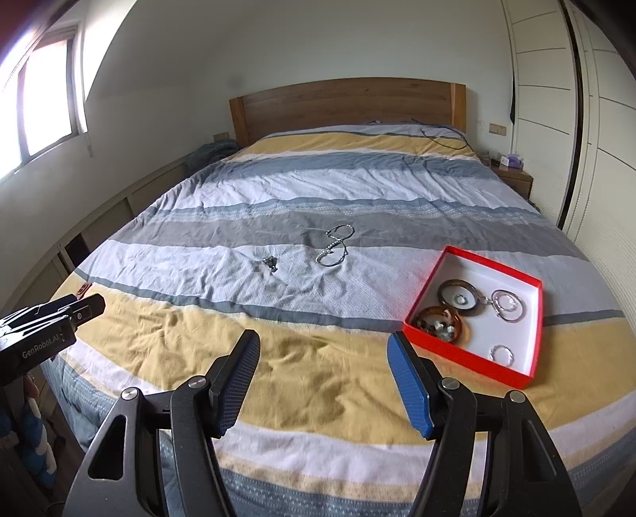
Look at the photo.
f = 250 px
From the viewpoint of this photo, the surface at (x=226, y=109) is 165.8 cm away.
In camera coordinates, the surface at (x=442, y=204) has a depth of 62.5 cm.
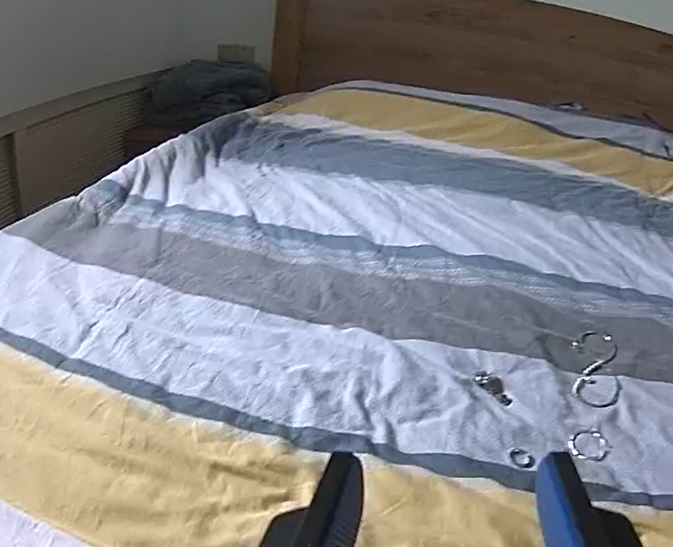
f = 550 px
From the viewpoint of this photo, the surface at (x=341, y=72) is 199.0 cm away.
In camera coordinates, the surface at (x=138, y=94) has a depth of 195.0 cm.
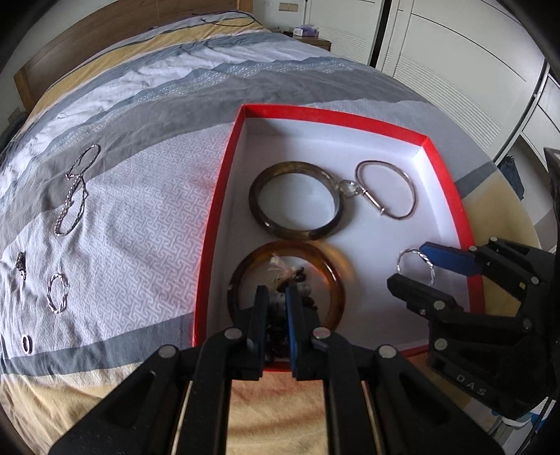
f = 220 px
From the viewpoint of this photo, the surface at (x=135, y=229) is 15.3 cm away.
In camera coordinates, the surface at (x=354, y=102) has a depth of 25.9 cm.
